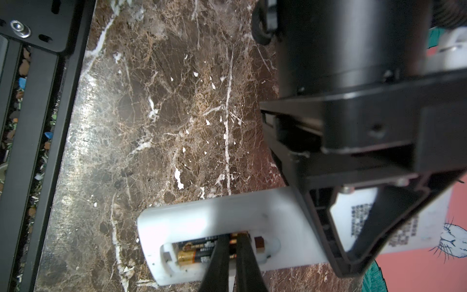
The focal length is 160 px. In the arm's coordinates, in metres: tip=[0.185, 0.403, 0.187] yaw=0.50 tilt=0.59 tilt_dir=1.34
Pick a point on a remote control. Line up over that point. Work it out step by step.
Remote control: pixel (215, 222)
Spot straight below the gripper: (229, 245)
Gap right in the image: about -0.008 m
Gap up in the image: about 0.013 m
Image right, in the arm's axes = (cos(yaw), sin(yaw)) = (cos(0.50), sin(0.50)) = (0.878, 0.479)
Image up, in the arm's axes = (-sin(yaw), cos(yaw)) = (-0.479, 0.878)
Move = gap right * image right + gap up * image up = -0.008 * (0.878, 0.479) + 0.013 * (-0.479, 0.878) = (-0.013, 0.008) m
Target = tip + move = (0.185, 0.403) + (-0.013, 0.008) = (0.172, 0.411) m
Distance to move = sqrt((-0.013)^2 + 0.008^2) = 0.015 m
Lined up before moving (within 0.02 m)? 0.015 < 0.02, so yes
